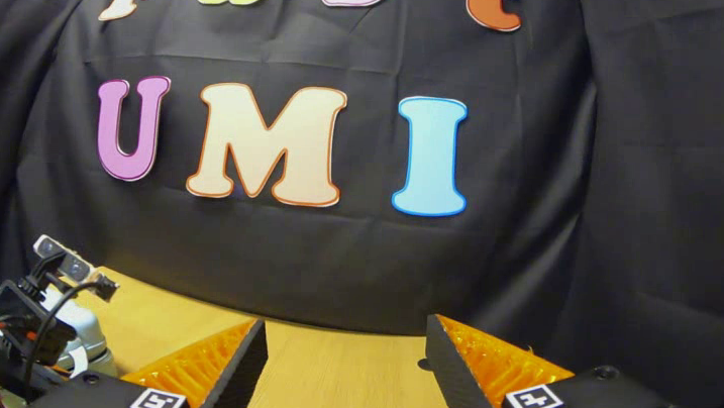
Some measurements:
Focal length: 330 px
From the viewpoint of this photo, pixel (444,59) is 740 mm away.
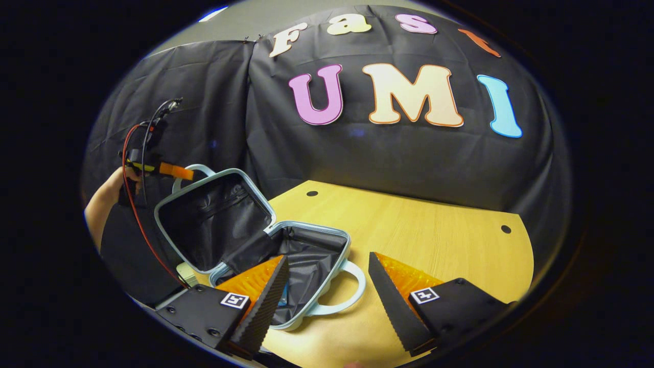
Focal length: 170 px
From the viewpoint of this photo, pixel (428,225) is 469 mm away.
